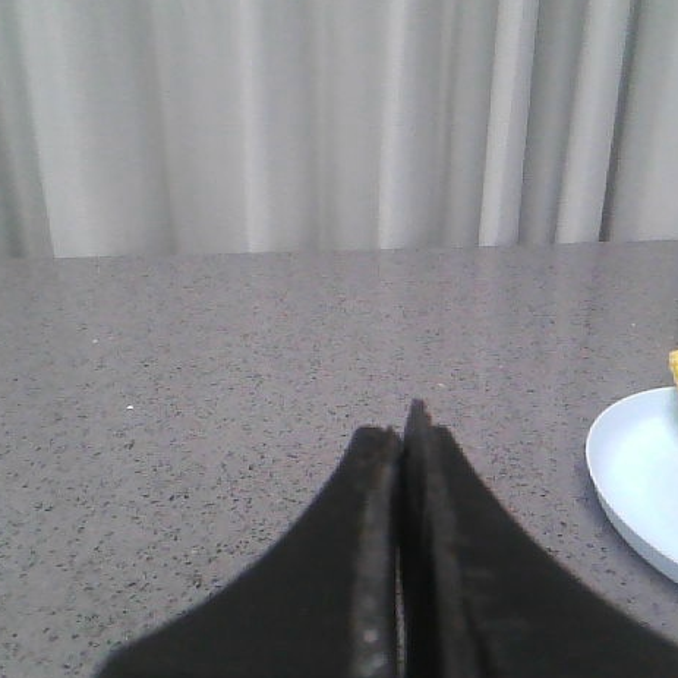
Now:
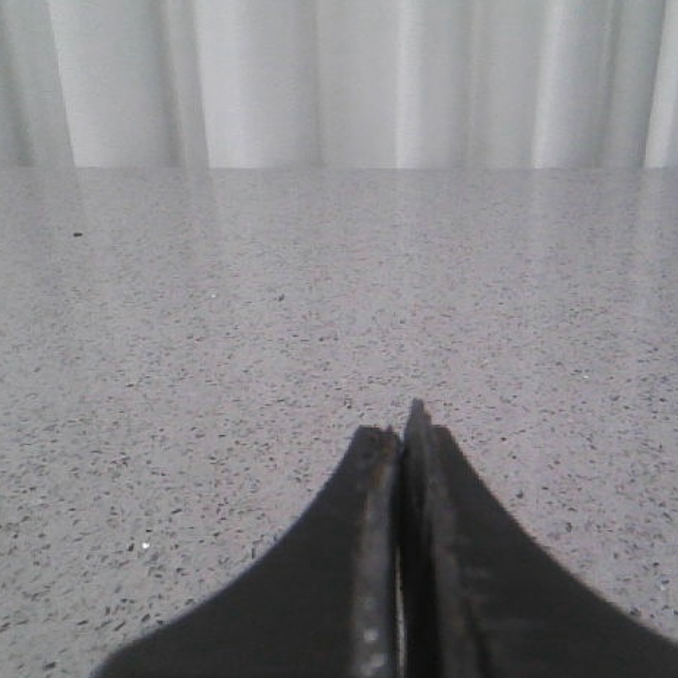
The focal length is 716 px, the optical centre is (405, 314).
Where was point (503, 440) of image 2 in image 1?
hidden
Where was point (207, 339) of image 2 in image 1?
[56, 507]
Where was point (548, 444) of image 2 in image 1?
hidden
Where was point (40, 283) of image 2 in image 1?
out of view
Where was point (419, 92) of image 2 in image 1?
[267, 182]
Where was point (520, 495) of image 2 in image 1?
hidden
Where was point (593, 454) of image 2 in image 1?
hidden
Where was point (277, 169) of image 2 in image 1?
[127, 256]
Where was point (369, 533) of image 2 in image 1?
on the gripper
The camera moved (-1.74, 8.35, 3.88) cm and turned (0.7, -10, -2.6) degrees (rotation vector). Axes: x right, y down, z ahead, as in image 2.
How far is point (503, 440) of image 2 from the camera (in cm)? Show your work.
Same point in image 1: hidden, so can't triangulate
Depth ≈ 27.2 cm
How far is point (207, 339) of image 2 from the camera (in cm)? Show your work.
Same point in image 1: (56, 507)
Lens distortion: small
Without the rotation = (56, 507) rotated by (-0.7, 10, 2.6) degrees = (191, 491)
Parallax in y = 491 − 339 = 152 px
Pixels from centre = 491 − 314 = 177 px
Depth = (focal length × move down − pixels from centre × move ahead) ÷ parallax = (716 × 8.35 − 177 × 3.88) ÷ 152 = (5978.6 − 686.76) ÷ 152 = 5291.84 ÷ 152 = 34.8 cm
